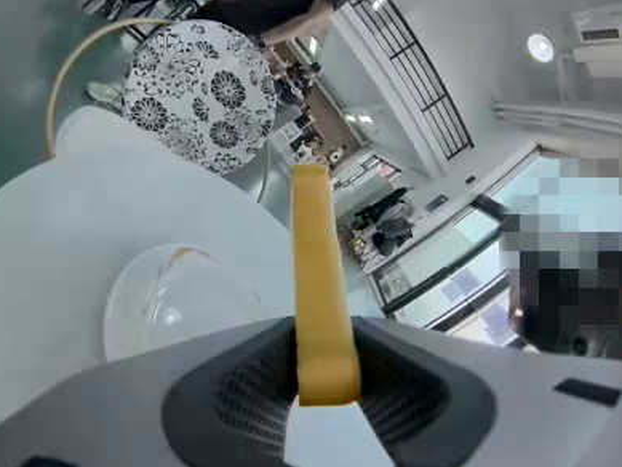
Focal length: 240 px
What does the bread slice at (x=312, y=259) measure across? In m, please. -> 0.022 m
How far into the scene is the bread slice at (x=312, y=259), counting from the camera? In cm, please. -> 10.8 cm
